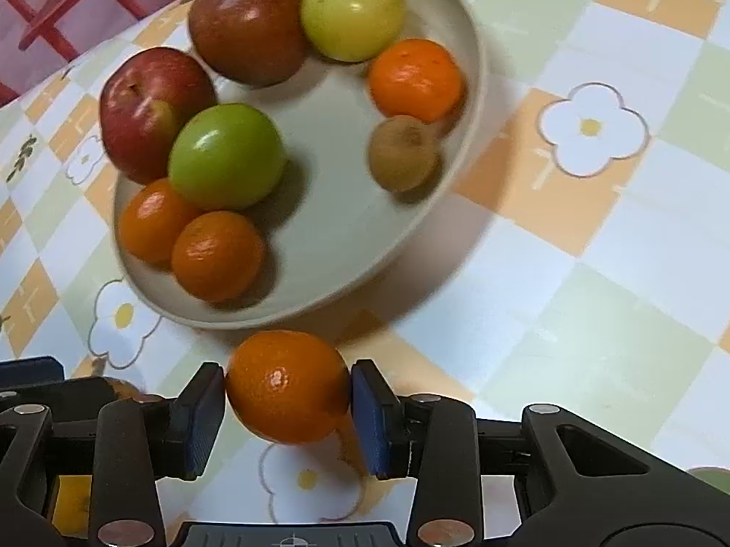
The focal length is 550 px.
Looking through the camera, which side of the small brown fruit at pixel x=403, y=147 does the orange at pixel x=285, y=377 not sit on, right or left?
Right.
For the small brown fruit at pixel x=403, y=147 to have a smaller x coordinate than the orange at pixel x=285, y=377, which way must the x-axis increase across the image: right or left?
Left.
